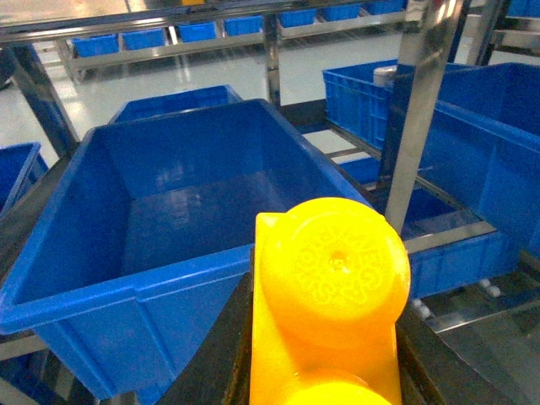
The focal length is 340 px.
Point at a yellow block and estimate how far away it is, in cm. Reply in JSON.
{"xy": [329, 295], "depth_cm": 6.3}
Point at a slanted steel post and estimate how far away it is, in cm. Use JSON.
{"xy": [417, 110], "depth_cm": 40.9}
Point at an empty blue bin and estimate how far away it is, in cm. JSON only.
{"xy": [160, 219], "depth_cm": 68.7}
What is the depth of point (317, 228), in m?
0.066
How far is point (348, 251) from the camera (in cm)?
6.5
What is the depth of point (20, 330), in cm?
27.9
